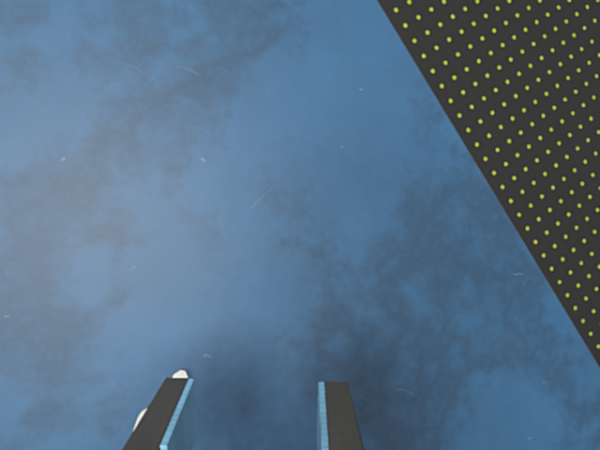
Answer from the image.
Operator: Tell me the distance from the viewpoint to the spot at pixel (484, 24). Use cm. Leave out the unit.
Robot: 99
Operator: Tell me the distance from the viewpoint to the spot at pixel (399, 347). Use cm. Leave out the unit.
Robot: 22
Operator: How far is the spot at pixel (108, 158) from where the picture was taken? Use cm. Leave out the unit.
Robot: 19
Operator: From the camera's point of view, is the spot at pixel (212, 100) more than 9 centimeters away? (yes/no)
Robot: yes
